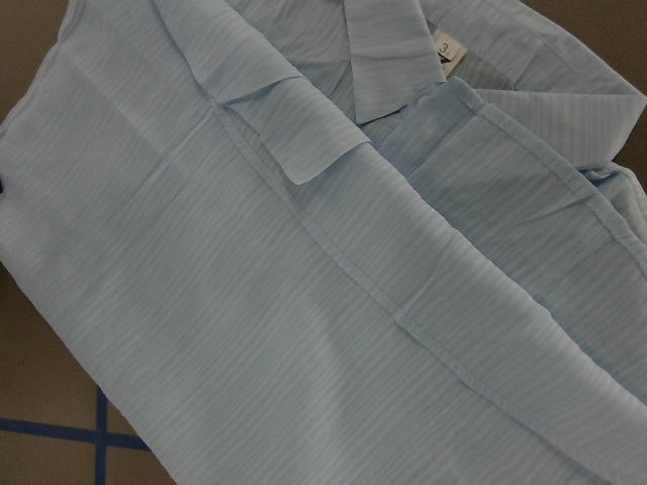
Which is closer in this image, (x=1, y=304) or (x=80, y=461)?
(x=80, y=461)

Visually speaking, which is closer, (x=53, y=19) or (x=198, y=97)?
(x=198, y=97)

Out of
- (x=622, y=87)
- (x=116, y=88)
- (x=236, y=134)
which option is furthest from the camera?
(x=116, y=88)

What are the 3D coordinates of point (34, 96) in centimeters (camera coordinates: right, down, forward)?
(-23.7, -11.8, 38.1)

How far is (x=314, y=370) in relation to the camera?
0.994 ft

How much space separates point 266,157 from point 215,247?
0.072 meters

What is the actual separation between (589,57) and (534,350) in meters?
0.169

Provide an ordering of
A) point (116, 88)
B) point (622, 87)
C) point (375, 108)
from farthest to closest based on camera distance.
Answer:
point (116, 88) → point (375, 108) → point (622, 87)

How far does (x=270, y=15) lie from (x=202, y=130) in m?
0.094

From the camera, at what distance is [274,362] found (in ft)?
1.017

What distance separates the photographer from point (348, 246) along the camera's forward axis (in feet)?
1.000

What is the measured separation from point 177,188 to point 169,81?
3.20 inches

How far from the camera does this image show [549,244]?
0.266m

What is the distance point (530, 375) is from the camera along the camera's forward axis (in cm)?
25.0

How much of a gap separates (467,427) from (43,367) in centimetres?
31.3

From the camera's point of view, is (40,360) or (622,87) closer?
(622,87)

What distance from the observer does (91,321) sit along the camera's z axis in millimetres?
347

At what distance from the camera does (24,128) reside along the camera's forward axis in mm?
382

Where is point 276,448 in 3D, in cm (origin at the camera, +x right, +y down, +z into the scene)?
(-3.1, 13.1, 29.5)

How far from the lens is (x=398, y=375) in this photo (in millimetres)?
286

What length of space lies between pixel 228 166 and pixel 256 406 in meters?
0.165

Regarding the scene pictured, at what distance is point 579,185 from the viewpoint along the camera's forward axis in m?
0.256

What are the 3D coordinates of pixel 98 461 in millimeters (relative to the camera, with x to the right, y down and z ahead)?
(-168, 164, 346)
